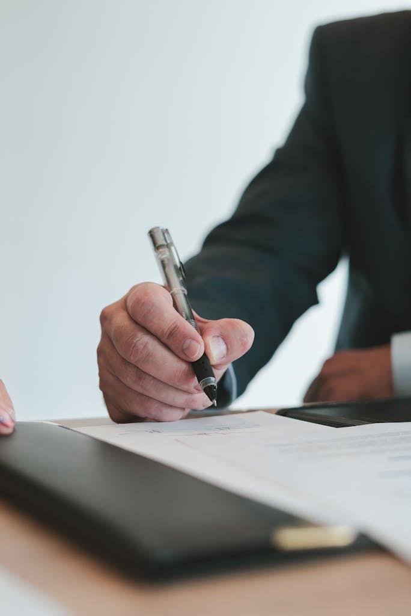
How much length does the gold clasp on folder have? 0.052 m
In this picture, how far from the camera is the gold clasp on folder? 0.651 m
